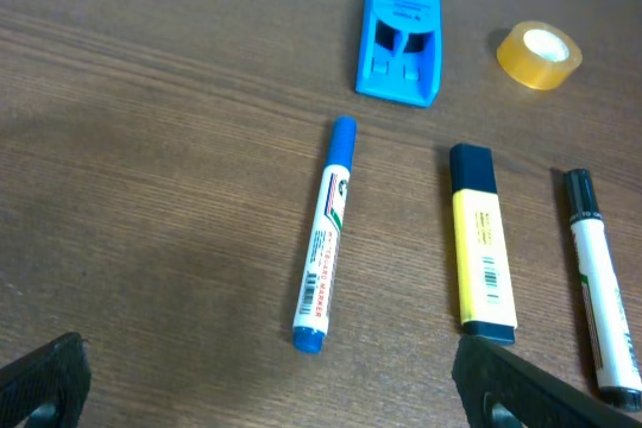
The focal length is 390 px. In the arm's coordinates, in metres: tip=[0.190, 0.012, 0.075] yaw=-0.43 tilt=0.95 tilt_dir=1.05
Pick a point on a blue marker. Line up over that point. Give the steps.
Blue marker: pixel (310, 316)
Where the gripper would land: (249, 387)
Error right in the picture ≈ 0.025 m
Error up in the picture ≈ 0.029 m
Picture right, in the arm's axes = (cos(yaw), sin(yaw)) = (cos(-0.43), sin(-0.43)) = (0.909, -0.417)
Picture up, in the arm's axes = (-sin(yaw), cos(yaw)) = (0.417, 0.909)
Move = error right × picture right + error up × picture up = 0.025 × (0.909, -0.417) + 0.029 × (0.417, 0.909) = (0.035, 0.016) m
Goal = tip + move = (0.190, 0.012) + (0.035, 0.016) = (0.225, 0.028) m
Distance to move = √(0.035² + 0.016²) = 0.038 m
Lined up already (within 0.02 m)? 0.038 ≥ 0.02, so no
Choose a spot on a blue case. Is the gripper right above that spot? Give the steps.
Blue case: pixel (401, 43)
Where the gripper would land: (249, 387)
Error right in the picture ≈ 0.095 m
Error up in the picture ≈ 0.221 m
Picture right, in the arm's axes = (cos(yaw), sin(yaw)) = (cos(-0.43), sin(-0.43)) = (0.909, -0.417)
Picture up, in the arm's axes = (-sin(yaw), cos(yaw)) = (0.417, 0.909)
Move = error right × picture right + error up × picture up = 0.095 × (0.909, -0.417) + 0.221 × (0.417, 0.909) = (0.179, 0.161) m
Goal = tip + move = (0.190, 0.012) + (0.179, 0.161) = (0.369, 0.173) m
Distance to move = √(0.179² + 0.161²) = 0.241 m
Lined up (within 0.02 m)? 0.241 ≥ 0.02, so no
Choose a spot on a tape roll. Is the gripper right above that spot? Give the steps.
Tape roll: pixel (537, 52)
Where the gripper would land: (249, 387)
Error right in the picture ≈ 0.204 m
Error up in the picture ≈ 0.231 m
Picture right, in the arm's axes = (cos(yaw), sin(yaw)) = (cos(-0.43), sin(-0.43)) = (0.909, -0.417)
Picture up, in the arm's axes = (-sin(yaw), cos(yaw)) = (0.417, 0.909)
Move = error right × picture right + error up × picture up = 0.204 × (0.909, -0.417) + 0.231 × (0.417, 0.909) = (0.282, 0.125) m
Goal = tip + move = (0.190, 0.012) + (0.282, 0.125) = (0.472, 0.137) m
Distance to move = √(0.282² + 0.125²) = 0.308 m
Lined up (within 0.02 m)? 0.308 ≥ 0.02, so no
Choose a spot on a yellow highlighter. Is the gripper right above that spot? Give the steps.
Yellow highlighter: pixel (488, 309)
Where the gripper would land: (249, 387)
Error right in the picture ≈ 0.114 m
Error up in the picture ≈ 0.037 m
Picture right, in the arm's axes = (cos(yaw), sin(yaw)) = (cos(-0.43), sin(-0.43)) = (0.909, -0.417)
Picture up, in the arm's axes = (-sin(yaw), cos(yaw)) = (0.417, 0.909)
Move = error right × picture right + error up × picture up = 0.114 × (0.909, -0.417) + 0.037 × (0.417, 0.909) = (0.119, -0.014) m
Goal = tip + move = (0.190, 0.012) + (0.119, -0.014) = (0.309, -0.002) m
Distance to move = √(0.119² + (-0.014)²) = 0.120 m
Lined up (within 0.02 m)? 0.120 ≥ 0.02, so no
